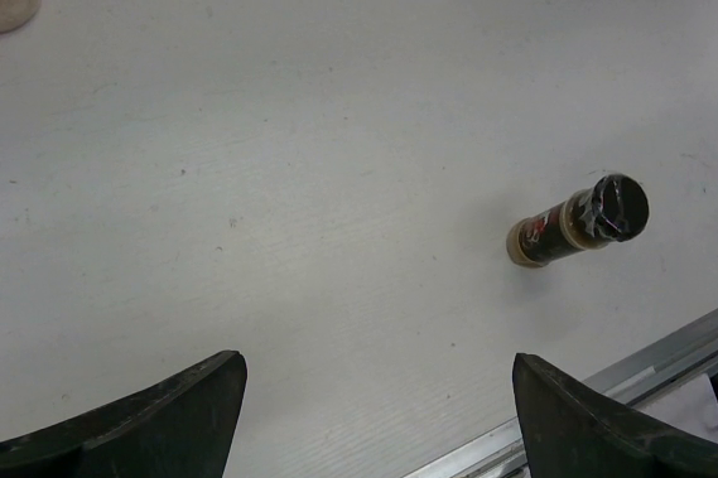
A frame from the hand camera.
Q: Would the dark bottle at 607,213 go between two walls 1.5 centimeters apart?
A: No
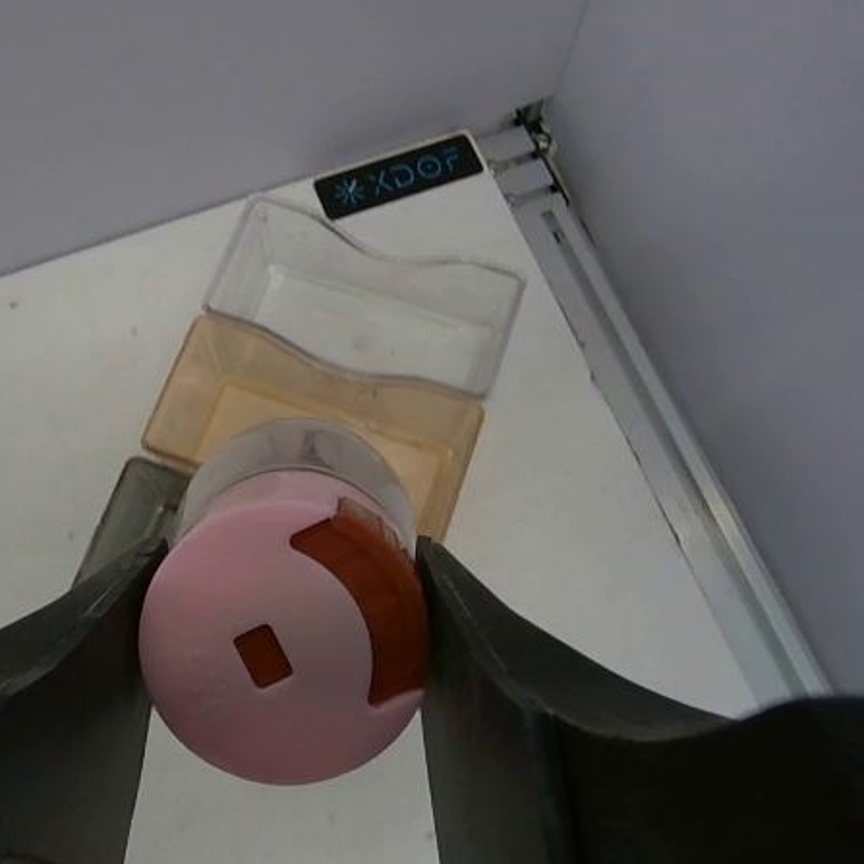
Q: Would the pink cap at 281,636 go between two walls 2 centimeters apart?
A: No
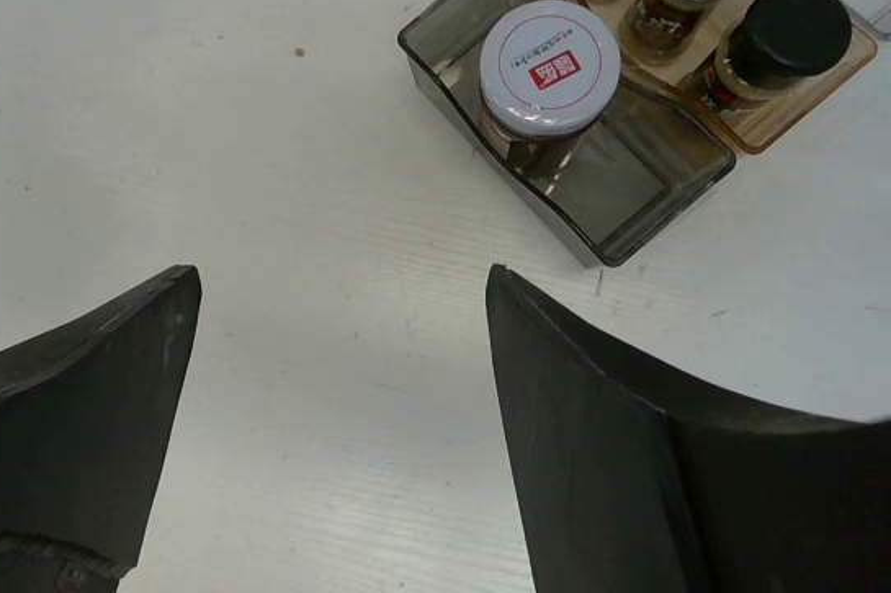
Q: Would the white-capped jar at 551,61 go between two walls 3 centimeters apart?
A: No
